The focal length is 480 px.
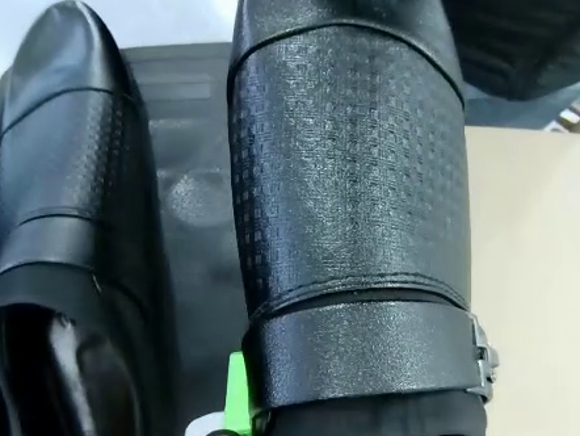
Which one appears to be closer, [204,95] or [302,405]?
[302,405]

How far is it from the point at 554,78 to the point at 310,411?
0.424 meters

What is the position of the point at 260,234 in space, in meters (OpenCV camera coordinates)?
(-0.007, 0.004, 0.120)

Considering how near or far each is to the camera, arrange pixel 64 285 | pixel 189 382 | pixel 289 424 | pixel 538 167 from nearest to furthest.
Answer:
pixel 289 424, pixel 64 285, pixel 189 382, pixel 538 167

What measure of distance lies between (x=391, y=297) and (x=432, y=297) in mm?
12

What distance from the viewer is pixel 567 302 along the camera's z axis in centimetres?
36.1

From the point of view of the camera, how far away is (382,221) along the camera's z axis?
11.2cm

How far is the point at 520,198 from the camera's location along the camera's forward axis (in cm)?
38.2

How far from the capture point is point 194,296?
25.7 centimetres

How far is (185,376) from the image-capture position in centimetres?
25.0

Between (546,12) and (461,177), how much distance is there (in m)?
0.290

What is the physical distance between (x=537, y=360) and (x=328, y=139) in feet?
1.080

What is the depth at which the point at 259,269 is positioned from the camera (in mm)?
118

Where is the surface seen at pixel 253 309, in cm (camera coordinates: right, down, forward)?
(-0.9, 2.3, 11.8)

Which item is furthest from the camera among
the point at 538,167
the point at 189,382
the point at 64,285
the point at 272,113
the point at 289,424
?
the point at 538,167

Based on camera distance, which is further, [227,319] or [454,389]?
[227,319]

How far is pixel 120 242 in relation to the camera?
19.1cm

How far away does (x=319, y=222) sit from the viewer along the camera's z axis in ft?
0.371

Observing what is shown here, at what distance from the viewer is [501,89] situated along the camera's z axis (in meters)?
0.434

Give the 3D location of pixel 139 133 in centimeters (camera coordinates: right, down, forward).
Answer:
(-7.3, -4.2, 22.3)

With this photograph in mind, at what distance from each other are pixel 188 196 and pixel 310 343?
172mm

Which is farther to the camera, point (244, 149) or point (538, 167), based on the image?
point (538, 167)

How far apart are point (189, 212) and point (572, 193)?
344 millimetres
